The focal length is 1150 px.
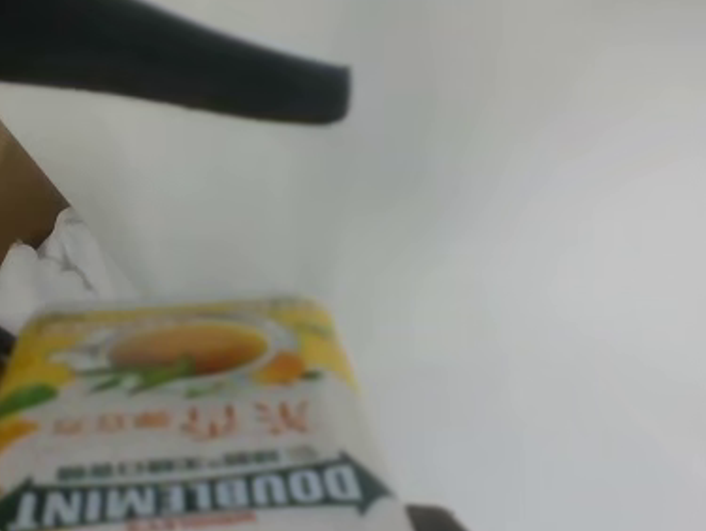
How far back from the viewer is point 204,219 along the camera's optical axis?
21.50 inches

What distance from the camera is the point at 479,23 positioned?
454 millimetres

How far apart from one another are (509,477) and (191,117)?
250 mm

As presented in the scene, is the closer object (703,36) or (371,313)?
(703,36)

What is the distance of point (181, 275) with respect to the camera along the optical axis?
21.70 inches

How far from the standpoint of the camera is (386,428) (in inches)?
17.83

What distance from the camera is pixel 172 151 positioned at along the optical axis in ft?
1.869

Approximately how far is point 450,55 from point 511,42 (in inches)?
1.09

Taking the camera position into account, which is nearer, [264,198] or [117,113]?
[264,198]

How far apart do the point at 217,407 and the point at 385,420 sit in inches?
13.61

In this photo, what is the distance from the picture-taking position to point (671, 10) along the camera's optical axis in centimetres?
40.0

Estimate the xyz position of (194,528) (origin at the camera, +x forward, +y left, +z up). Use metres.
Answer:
(0.093, 0.013, -0.021)

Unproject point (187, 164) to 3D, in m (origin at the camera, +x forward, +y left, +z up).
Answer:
(0.560, 0.080, 0.049)

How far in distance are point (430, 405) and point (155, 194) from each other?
0.204 meters

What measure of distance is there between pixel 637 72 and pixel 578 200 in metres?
0.047

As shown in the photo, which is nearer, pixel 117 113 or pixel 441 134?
pixel 441 134

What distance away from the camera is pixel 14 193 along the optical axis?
2.133 meters

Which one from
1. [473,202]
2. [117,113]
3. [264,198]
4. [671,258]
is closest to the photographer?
[671,258]

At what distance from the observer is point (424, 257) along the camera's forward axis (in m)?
0.454

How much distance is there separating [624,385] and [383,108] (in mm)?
160

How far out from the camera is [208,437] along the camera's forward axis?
10.7 centimetres

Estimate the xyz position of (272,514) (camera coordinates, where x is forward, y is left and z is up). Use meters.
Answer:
(0.095, 0.007, -0.021)

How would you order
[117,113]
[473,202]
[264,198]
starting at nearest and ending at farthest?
[473,202]
[264,198]
[117,113]
